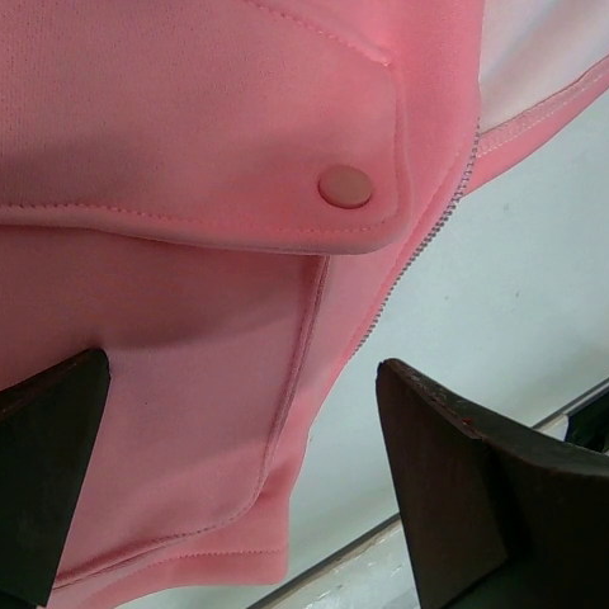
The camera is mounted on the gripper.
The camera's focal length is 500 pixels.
1. Can I get the width of the snap?
About 1.6 cm.
2. What distance is the snap from the camera at?
About 14.3 cm.
